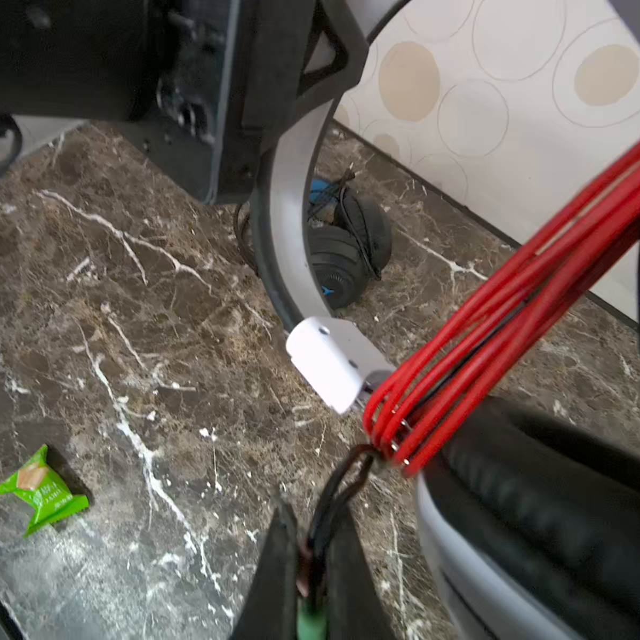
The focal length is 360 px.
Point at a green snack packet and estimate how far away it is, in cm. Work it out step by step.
Position in the image: (37, 485)
Edge pixels: (18, 470), (57, 520)
Apparent span = sqrt((57 - 18)**2 + (520 - 470)**2) = 63 px
Actual span ~ 6.2 cm
Depth = focal length * actual span / apparent span = 360 * 6.2 / 63 = 35.4 cm
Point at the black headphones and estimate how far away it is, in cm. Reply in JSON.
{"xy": [350, 228], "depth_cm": 42.6}
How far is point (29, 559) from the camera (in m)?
0.345
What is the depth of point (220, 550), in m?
0.359
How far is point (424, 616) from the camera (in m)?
0.349
